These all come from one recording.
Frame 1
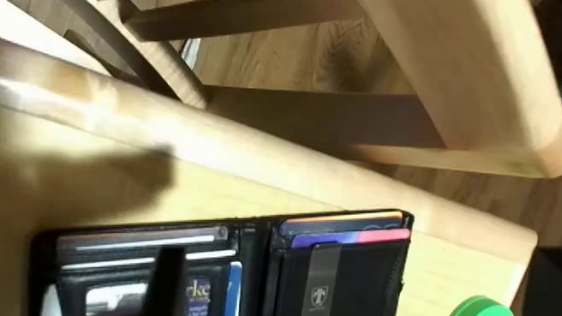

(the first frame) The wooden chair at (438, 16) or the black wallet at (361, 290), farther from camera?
the black wallet
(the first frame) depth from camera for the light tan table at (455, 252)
44.0 centimeters
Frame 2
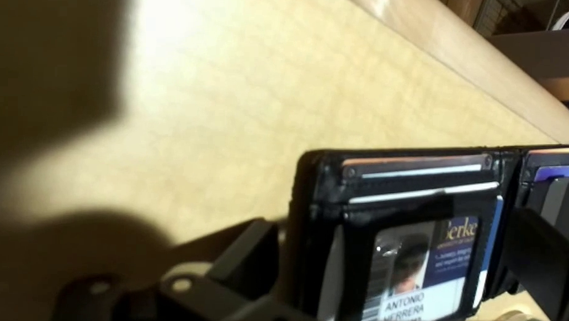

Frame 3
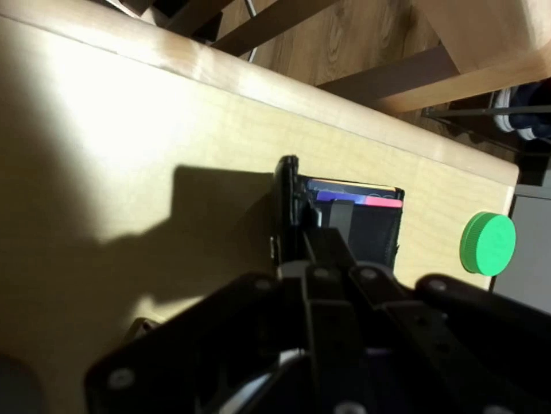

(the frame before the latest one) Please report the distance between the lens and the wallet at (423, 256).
18.2 centimeters
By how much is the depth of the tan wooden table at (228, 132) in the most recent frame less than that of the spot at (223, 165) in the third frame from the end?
5.4 centimeters
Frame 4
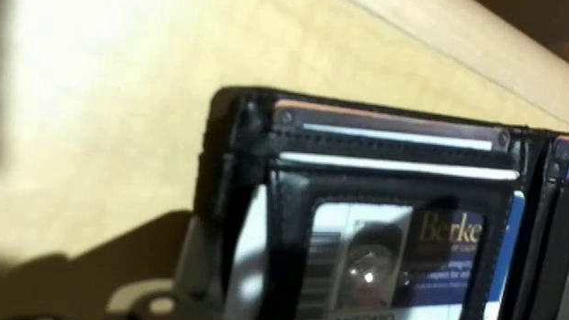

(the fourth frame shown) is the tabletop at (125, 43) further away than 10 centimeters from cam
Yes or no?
yes
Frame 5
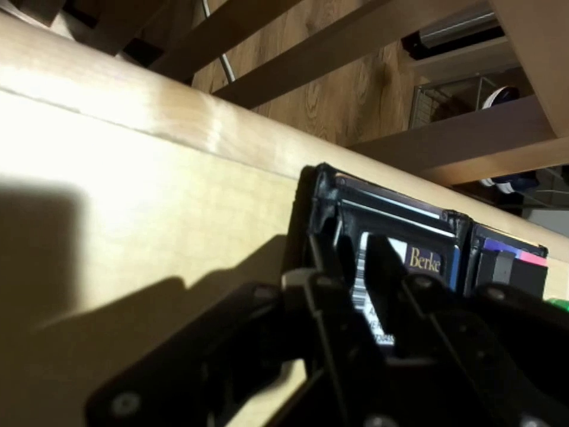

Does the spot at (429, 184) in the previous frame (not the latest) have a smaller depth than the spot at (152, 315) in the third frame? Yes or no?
yes
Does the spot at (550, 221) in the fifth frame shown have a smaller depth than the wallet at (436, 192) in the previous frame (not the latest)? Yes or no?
no
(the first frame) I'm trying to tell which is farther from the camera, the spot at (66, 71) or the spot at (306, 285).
the spot at (306, 285)
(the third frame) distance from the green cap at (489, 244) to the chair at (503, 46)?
20.9 centimeters
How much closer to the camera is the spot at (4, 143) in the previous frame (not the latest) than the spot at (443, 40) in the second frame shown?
3.9 centimeters
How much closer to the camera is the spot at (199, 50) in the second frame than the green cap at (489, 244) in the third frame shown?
29.9 centimeters
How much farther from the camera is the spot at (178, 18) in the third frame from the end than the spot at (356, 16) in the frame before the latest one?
23.2 centimeters
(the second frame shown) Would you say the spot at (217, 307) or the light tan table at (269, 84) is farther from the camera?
the light tan table at (269, 84)
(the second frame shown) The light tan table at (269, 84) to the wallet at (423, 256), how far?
9.9 centimeters
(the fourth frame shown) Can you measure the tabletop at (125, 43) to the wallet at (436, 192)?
8.8 centimeters
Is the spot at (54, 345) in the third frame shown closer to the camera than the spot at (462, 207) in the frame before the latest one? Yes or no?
no
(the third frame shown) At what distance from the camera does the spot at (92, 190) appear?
22.8 centimeters
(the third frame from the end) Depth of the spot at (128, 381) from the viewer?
8.3 centimeters
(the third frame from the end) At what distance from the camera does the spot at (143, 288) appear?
25.4 centimeters
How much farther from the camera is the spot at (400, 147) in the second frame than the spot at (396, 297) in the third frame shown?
6.1 centimeters
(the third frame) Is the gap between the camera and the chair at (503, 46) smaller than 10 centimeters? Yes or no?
no
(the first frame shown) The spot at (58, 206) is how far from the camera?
27.9 centimeters
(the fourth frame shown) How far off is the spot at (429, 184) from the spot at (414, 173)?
0.6 centimeters
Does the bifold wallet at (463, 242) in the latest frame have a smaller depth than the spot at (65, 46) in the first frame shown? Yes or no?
yes
